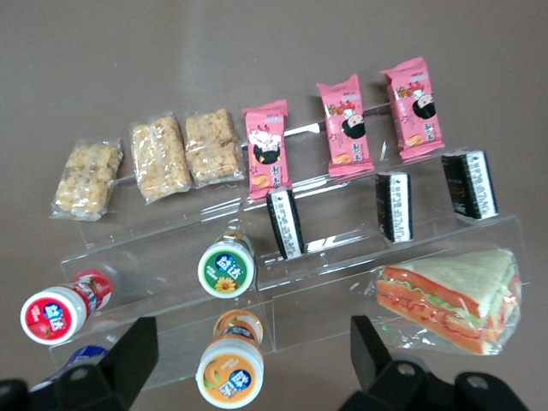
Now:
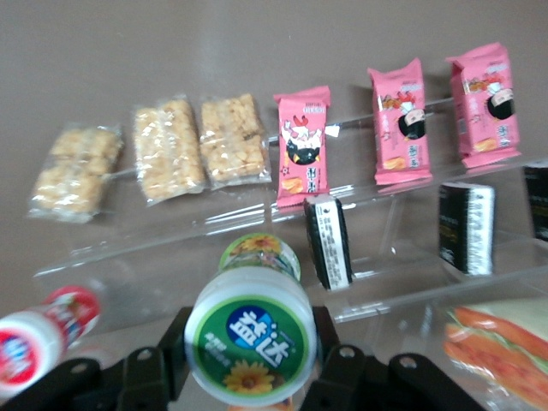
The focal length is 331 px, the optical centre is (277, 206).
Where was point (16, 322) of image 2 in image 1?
[51, 293]
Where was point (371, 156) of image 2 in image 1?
[327, 153]
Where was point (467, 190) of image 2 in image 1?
[389, 177]
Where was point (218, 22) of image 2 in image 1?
[195, 51]
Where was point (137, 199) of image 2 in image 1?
[137, 200]
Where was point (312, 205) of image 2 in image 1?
[269, 195]
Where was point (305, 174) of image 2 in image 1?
[270, 171]
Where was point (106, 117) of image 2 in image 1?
[108, 134]
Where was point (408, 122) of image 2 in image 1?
[350, 125]
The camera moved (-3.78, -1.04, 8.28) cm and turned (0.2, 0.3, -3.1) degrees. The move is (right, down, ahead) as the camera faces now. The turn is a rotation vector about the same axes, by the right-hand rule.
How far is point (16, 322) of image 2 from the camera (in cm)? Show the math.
Match in image 1: (51, 293)
Lens distortion: small
With the camera's turn undone = (51, 293) rotated by (-0.2, -0.3, 3.1) degrees = (44, 282)
Parallax in y = 282 − 322 = -40 px
Pixels from centre = 282 − 206 = 76 px
Depth = (focal length × move down − pixels from centre × move ahead) ÷ parallax = (331 × (-1.04) − 76 × 8.28) ÷ (-40) = (-344.24 − 629.28) ÷ (-40) = -973.52 ÷ (-40) = 24.3 cm
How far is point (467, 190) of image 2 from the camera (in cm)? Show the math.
Match in image 1: (389, 177)
Lens distortion: small
With the camera's turn undone = (389, 177) rotated by (-0.2, -0.3, 3.1) degrees = (388, 184)
Parallax in x = 388 − 467 = -79 px
Pixels from centre = 388 − 277 = 111 px
Depth = (focal length × move right − pixels from centre × move ahead) ÷ parallax = (331 × (-3.78) − 111 × 8.28) ÷ (-79) = (-1251.18 − 919.08) ÷ (-79) = -2170.26 ÷ (-79) = 27.5 cm
